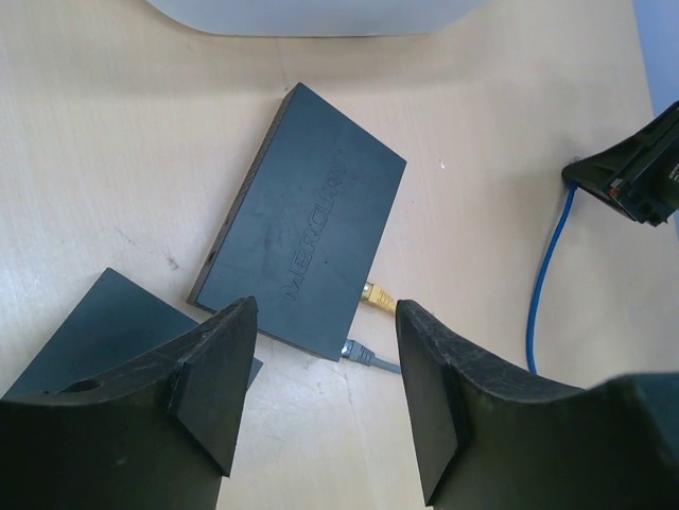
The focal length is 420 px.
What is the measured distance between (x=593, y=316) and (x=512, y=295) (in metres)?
0.144

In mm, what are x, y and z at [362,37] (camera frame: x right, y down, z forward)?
(16, -182, 337)

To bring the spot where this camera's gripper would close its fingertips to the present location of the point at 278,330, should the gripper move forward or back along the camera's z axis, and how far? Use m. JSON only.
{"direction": "forward", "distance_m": 0.100}

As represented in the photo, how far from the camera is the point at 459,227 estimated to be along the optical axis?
37.4 cm

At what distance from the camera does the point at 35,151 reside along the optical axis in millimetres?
212

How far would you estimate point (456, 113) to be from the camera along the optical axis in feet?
1.266

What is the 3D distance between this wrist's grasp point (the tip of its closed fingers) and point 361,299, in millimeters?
152

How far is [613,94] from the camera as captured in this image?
0.547 metres

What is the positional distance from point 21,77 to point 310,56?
0.180 meters

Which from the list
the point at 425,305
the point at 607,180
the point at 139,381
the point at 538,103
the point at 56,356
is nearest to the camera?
the point at 139,381

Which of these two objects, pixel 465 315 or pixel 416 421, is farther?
pixel 465 315

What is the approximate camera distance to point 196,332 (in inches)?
4.31

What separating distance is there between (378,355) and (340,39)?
247mm

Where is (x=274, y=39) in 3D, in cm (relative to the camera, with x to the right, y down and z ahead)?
(-4.9, -15.7, 29.4)

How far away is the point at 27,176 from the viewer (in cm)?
20.9

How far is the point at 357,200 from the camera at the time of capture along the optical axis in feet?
0.942

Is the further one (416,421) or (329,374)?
(329,374)

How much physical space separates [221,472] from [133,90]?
22.3 centimetres

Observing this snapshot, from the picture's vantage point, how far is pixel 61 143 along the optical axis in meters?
0.219

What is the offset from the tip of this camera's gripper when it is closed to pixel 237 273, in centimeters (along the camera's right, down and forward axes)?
(-5.5, -0.9, 9.0)

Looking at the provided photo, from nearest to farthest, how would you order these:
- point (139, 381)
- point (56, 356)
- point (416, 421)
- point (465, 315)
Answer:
1. point (139, 381)
2. point (416, 421)
3. point (56, 356)
4. point (465, 315)

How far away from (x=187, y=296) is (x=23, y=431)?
0.680ft

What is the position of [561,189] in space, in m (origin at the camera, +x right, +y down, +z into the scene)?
(0.246, -0.080, 0.462)

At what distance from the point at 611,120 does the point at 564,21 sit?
0.457ft

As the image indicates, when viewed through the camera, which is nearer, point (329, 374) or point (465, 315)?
point (329, 374)

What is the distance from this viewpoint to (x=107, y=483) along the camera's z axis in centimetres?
6.1

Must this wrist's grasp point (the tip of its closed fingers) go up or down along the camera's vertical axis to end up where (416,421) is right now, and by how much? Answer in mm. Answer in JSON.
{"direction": "down", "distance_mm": 27}
